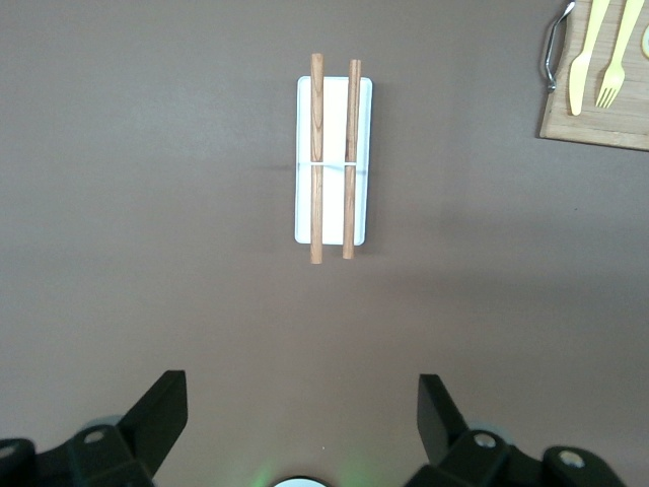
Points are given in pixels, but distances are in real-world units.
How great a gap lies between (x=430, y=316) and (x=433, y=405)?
52.2 centimetres

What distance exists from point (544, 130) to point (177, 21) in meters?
0.546

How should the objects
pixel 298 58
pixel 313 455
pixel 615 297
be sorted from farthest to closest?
pixel 313 455
pixel 615 297
pixel 298 58

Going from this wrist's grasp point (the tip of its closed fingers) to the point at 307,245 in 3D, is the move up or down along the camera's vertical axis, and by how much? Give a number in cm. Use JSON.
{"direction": "up", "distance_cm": 6.7}

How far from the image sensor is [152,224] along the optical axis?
61.3 centimetres

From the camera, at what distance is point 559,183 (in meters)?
0.582

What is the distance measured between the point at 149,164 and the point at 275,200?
0.199 meters

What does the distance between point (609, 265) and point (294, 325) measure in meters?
0.502

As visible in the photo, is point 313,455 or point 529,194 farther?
point 313,455

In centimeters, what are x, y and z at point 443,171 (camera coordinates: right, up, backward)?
(17.3, 11.3, -58.5)

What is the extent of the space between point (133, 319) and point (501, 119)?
0.653m

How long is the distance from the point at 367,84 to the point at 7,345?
0.726 m

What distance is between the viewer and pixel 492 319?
627mm

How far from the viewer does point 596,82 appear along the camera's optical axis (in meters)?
0.540

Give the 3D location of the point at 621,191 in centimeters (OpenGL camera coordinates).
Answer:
(43.8, 8.5, -58.2)

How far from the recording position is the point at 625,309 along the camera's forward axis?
61.7 cm

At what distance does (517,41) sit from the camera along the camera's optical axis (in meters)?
0.546

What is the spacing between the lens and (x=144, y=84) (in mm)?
572

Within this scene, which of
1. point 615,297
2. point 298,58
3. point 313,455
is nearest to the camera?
point 298,58

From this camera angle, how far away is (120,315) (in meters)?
0.644

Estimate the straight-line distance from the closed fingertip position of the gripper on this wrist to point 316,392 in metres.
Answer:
0.529

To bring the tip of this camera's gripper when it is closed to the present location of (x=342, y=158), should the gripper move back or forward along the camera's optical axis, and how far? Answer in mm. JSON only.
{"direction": "forward", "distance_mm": 355}

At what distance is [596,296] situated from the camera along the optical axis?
2.014 feet

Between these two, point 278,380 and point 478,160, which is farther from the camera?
point 278,380

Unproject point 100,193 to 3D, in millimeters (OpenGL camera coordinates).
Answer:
(-352, 85, -605)

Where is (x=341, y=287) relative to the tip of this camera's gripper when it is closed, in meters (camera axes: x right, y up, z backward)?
(0.032, -0.001, -0.460)
